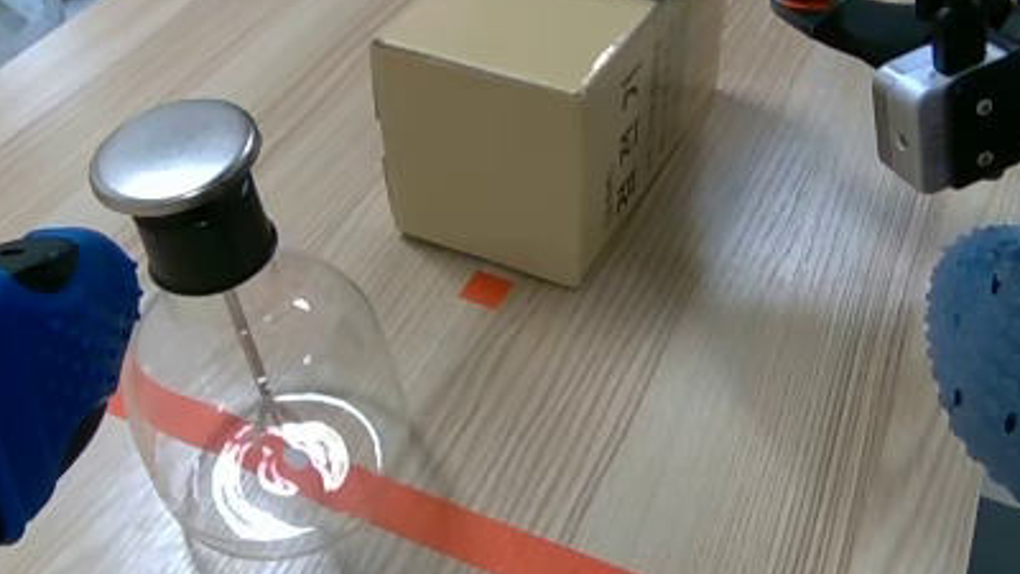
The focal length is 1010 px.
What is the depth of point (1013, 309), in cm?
9.3
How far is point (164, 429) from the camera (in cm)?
31.9
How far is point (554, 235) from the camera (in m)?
0.429
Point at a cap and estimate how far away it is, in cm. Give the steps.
Location: (177, 167)
Opposite edges: (151, 109), (239, 285)
Size in pixels = √((239 - 151)² + (285 - 109)²) = 197 px
Real size ≈ 5.9 cm
Depth = focal length × real size / size in pixels = 1010 × 5.9 / 197 = 30.2 cm
